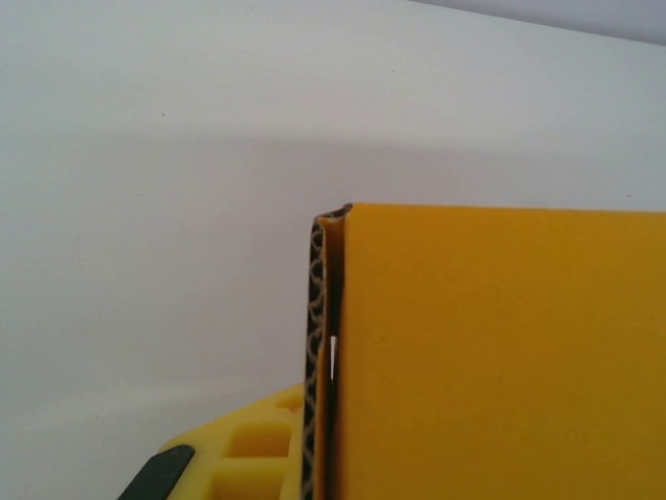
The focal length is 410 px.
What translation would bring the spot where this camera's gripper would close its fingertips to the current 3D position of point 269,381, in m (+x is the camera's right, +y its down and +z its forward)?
(-0.034, 0.034, 0.120)

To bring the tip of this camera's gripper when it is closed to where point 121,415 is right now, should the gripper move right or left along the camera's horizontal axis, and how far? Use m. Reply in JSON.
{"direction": "left", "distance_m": 0.099}

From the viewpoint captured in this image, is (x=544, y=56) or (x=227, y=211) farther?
(x=544, y=56)

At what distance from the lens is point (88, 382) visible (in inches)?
7.55

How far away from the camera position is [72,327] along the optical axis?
201 mm

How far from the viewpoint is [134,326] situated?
20.8cm

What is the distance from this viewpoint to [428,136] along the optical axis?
0.329 meters

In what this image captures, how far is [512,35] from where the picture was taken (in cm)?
43.5

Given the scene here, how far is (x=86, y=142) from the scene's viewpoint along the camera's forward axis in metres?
0.248

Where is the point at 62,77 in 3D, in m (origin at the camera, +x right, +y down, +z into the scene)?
(-0.175, -0.113, 0.264)

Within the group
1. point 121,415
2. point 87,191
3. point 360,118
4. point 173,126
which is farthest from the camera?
point 360,118

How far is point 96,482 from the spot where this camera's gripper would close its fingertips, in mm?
148

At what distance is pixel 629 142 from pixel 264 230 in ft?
1.248

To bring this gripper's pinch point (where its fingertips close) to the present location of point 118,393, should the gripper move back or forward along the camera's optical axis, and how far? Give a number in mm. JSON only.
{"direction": "forward", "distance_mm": 100}

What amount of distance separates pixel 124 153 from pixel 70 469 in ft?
0.567

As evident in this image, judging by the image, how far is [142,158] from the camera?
0.829 ft

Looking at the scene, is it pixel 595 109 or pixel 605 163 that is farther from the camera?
pixel 595 109

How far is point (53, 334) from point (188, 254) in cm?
7.6

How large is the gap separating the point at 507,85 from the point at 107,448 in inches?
16.62

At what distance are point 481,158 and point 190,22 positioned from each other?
0.256 m

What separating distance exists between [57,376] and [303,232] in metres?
0.148

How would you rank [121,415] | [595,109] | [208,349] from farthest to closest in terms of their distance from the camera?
[595,109], [208,349], [121,415]

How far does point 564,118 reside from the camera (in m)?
0.391

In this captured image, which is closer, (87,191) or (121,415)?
(121,415)

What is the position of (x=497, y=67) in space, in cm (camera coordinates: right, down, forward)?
(16.7, -18.1, 40.1)

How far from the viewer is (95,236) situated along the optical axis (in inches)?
8.79

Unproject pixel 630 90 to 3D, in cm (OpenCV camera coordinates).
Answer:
(33.3, -17.7, 44.8)
